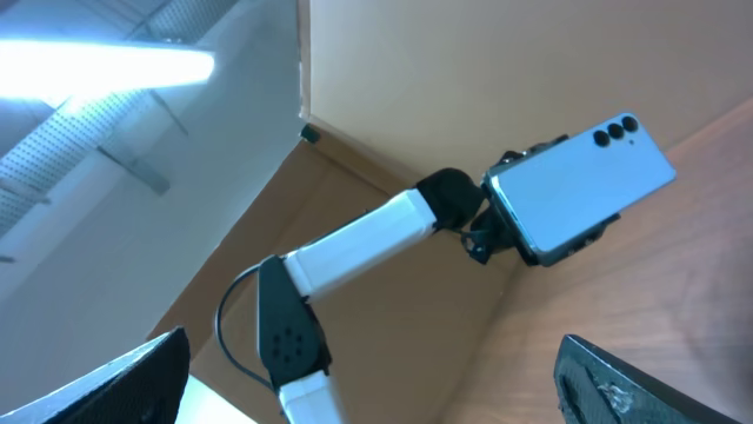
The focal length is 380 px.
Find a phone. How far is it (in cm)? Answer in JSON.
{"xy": [558, 192], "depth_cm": 29.6}
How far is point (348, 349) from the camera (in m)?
0.97
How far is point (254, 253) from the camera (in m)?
1.02
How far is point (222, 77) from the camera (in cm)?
322.1
